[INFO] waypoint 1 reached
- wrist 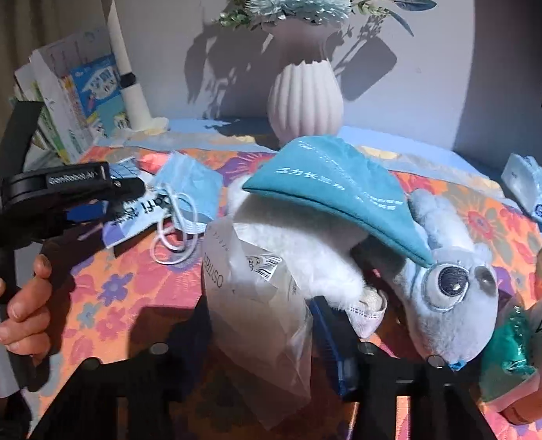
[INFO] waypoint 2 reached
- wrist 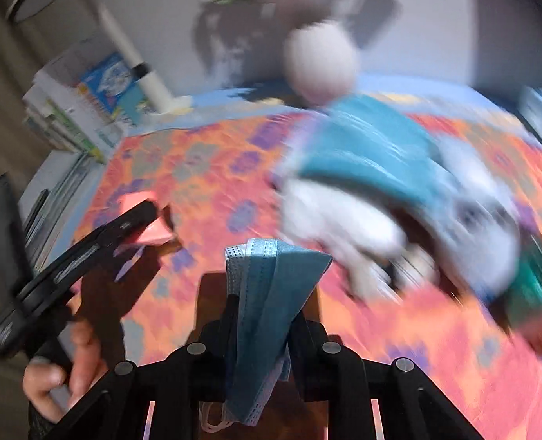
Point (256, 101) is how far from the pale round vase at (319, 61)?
~159 millimetres
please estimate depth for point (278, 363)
~87 millimetres
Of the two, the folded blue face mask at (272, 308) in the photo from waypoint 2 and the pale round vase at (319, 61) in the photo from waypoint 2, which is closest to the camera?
the folded blue face mask
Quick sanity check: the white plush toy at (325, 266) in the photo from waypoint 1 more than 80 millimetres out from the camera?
yep
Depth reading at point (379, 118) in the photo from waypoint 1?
~346 millimetres
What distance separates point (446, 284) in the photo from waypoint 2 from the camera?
~133 millimetres
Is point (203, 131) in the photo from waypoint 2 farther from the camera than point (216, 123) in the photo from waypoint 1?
nope
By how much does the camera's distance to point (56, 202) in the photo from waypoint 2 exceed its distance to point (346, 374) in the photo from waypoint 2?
~302 millimetres
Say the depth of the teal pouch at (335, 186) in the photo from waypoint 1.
~113 millimetres
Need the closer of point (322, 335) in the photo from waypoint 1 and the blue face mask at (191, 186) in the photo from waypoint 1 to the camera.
point (322, 335) in the photo from waypoint 1
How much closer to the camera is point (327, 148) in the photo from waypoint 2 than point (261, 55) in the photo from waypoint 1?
190 millimetres
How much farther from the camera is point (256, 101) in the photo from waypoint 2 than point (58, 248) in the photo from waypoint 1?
159 millimetres
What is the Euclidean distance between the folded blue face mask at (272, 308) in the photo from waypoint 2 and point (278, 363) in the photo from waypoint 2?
~25 millimetres
